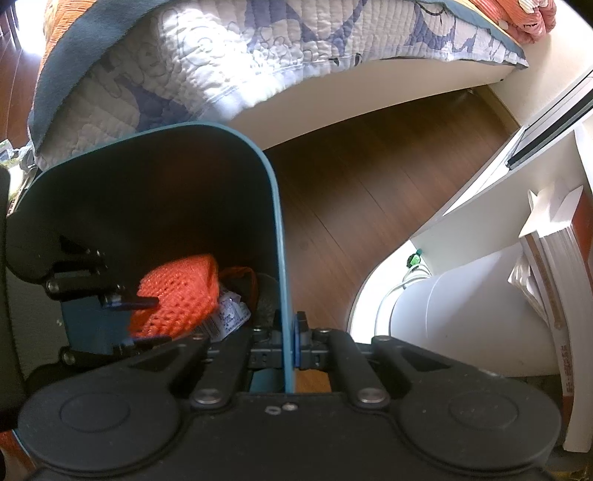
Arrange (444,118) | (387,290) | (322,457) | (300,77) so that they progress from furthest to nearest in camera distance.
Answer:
1. (444,118)
2. (387,290)
3. (300,77)
4. (322,457)

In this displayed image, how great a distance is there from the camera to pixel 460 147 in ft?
1.897

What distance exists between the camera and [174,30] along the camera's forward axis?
0.085 metres

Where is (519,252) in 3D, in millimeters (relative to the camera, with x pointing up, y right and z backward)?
(-2, 206, -183)

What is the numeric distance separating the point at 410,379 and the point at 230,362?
0.050 meters

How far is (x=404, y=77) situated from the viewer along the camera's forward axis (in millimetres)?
298

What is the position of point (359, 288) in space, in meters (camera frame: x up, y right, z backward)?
(-0.055, 0.100, -0.387)

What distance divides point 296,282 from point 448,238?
0.782 ft

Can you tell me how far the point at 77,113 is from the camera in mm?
107

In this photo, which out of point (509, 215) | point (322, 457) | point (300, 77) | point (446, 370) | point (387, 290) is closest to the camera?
point (322, 457)

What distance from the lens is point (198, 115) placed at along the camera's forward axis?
0.116m

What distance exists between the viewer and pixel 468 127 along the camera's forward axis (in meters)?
0.635

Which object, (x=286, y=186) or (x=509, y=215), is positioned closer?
(x=509, y=215)

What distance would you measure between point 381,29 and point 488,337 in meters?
0.290

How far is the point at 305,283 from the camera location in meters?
0.368

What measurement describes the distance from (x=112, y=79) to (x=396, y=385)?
0.186 m

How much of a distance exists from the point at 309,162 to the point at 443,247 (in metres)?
0.252

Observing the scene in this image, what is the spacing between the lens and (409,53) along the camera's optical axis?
0.688 ft

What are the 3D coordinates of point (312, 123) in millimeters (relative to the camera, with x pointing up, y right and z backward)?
(142, 25, -284)

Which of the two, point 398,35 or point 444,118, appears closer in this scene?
point 398,35

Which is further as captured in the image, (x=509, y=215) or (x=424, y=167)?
(x=424, y=167)

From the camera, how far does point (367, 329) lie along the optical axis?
0.364m

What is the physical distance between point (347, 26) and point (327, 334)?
194mm
